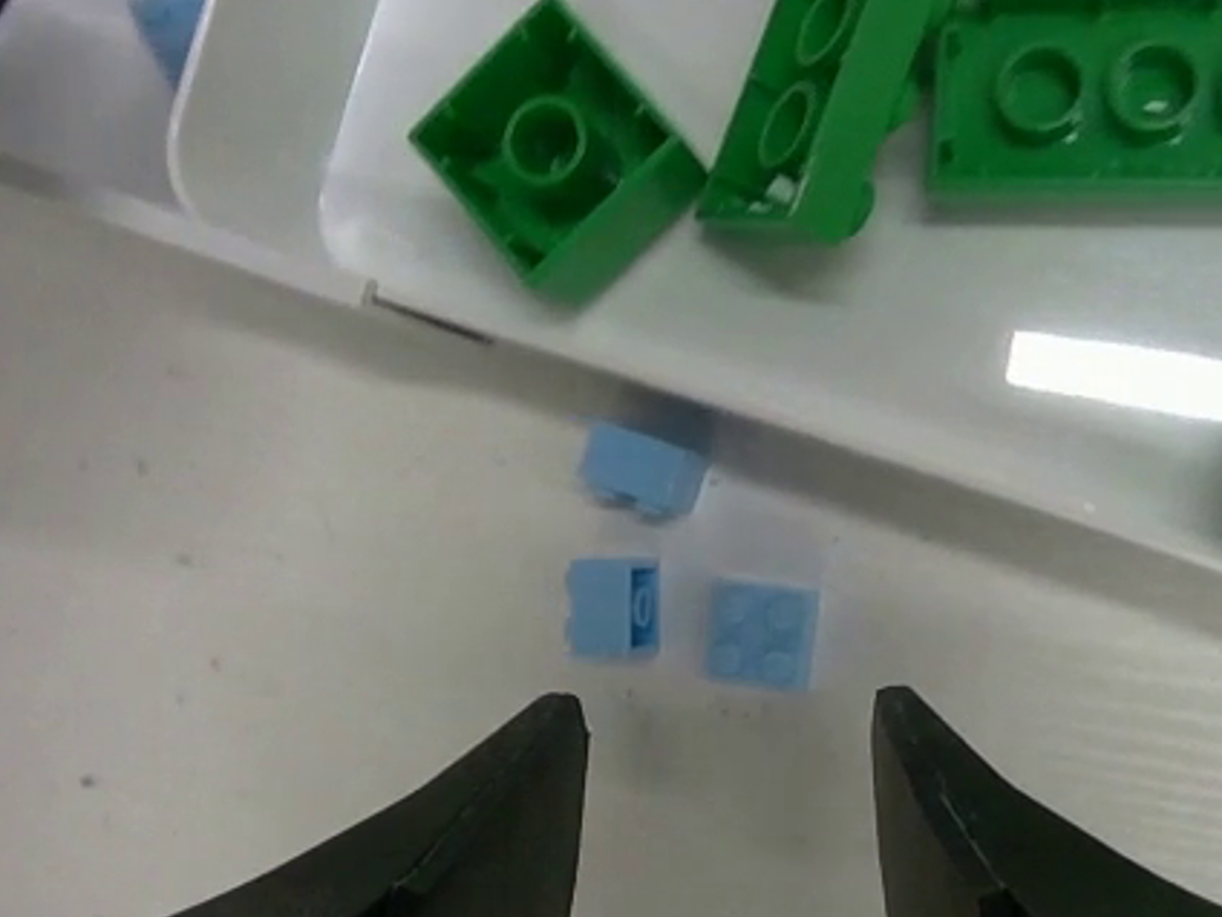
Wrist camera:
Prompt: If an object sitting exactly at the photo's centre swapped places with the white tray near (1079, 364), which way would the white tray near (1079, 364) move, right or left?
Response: left

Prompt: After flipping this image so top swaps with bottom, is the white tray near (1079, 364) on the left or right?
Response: right

